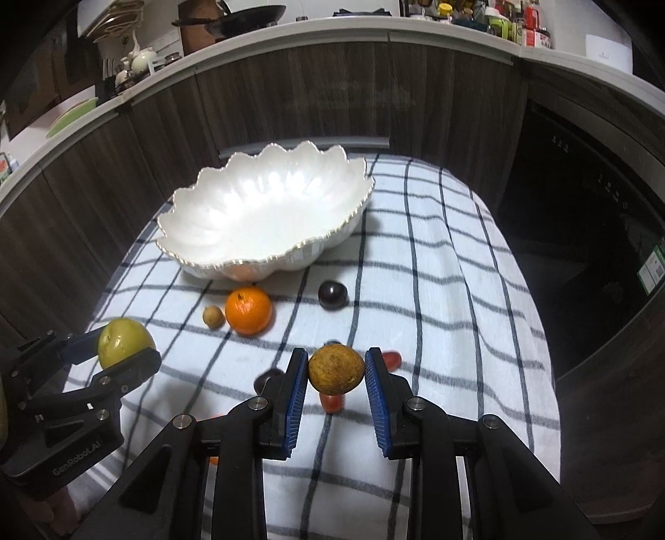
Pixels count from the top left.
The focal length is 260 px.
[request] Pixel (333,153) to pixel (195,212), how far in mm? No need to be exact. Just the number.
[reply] 227
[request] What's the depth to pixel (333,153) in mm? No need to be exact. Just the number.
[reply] 350
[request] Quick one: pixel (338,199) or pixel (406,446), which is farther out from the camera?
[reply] pixel (338,199)
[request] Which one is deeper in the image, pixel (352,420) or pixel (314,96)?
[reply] pixel (314,96)
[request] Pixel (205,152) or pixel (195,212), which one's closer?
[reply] pixel (195,212)
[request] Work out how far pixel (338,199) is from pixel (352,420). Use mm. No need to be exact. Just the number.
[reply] 277
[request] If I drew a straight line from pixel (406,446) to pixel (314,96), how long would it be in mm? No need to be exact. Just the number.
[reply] 789
